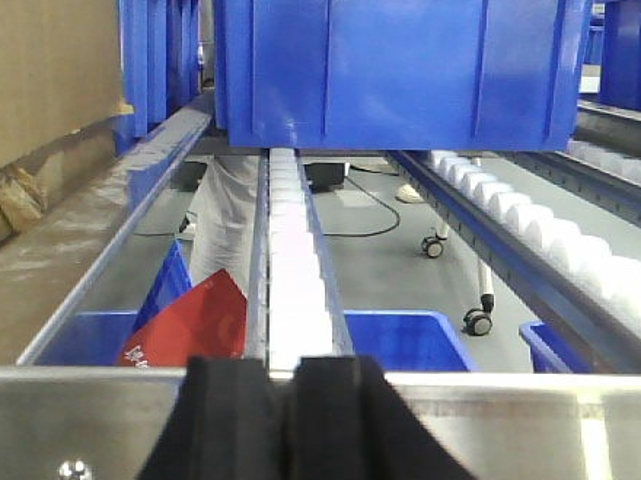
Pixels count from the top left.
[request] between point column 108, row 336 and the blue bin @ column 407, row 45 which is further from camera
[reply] blue bin @ column 407, row 45
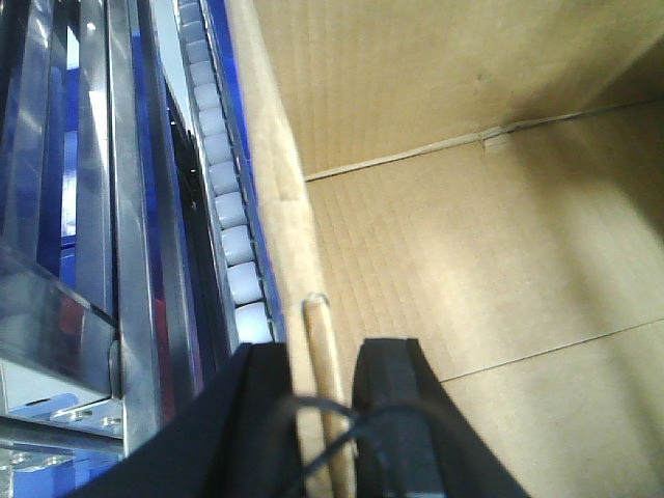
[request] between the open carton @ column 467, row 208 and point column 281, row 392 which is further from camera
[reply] open carton @ column 467, row 208
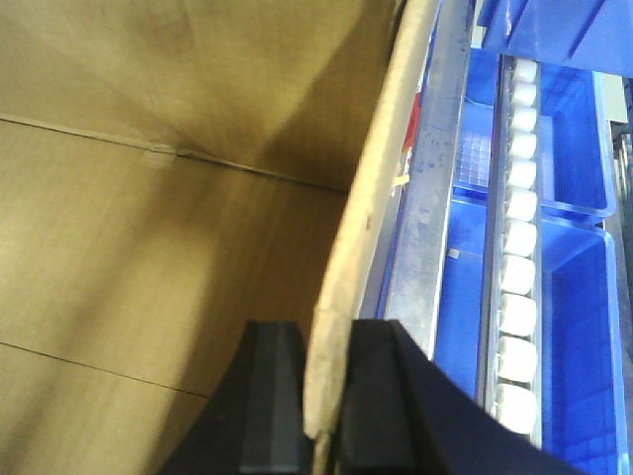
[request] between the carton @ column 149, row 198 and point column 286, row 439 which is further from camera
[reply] carton @ column 149, row 198
